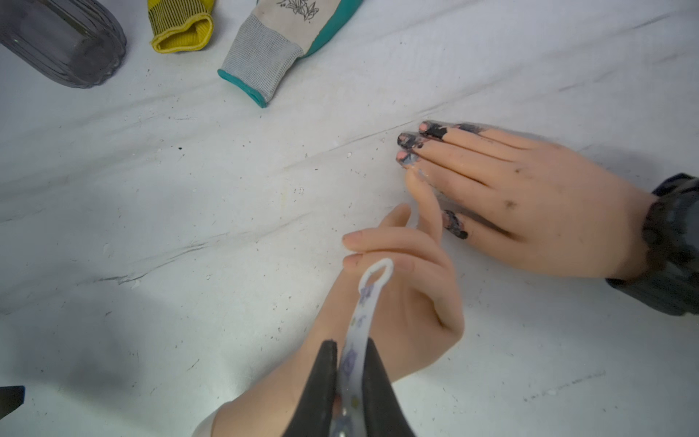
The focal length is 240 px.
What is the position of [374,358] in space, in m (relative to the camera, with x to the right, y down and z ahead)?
(0.010, 0.045, 0.081)

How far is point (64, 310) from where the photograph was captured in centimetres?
24.0

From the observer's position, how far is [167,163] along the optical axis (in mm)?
260

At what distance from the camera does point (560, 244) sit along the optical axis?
0.503 ft

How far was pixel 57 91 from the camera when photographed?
1.048 feet

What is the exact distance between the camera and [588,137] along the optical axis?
0.646 feet

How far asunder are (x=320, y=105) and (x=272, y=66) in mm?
64

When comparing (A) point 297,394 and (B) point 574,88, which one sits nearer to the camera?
(A) point 297,394

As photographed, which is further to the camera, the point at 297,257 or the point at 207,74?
the point at 207,74

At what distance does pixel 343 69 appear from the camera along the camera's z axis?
251 millimetres

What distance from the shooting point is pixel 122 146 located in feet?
0.910

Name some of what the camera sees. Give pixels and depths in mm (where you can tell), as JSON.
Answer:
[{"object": "black watch", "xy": [674, 245]}, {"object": "tabletop", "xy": [189, 226], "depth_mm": 238}, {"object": "white patterned watch strap", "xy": [369, 294]}]

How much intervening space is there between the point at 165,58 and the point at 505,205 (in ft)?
1.286

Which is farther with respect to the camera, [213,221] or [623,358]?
[213,221]

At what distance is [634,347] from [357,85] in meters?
0.282

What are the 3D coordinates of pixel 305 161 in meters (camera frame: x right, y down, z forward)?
(-0.037, -0.046, 0.233)

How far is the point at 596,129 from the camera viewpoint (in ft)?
0.647

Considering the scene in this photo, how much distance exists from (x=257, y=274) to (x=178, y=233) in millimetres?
94
